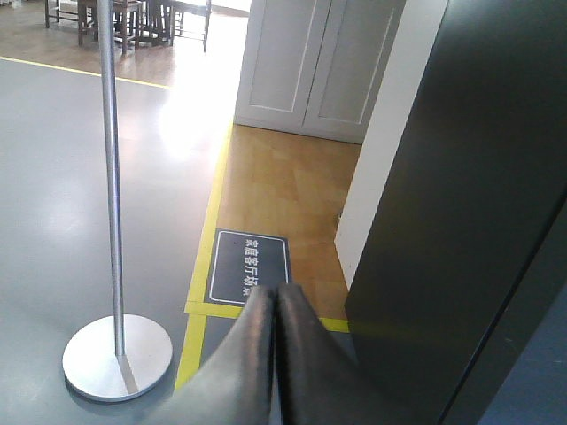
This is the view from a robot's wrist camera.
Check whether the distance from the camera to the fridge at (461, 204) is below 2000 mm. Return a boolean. True
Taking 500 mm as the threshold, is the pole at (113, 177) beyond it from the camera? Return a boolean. True
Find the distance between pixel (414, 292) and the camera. 1008 mm
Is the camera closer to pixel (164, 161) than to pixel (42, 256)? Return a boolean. False
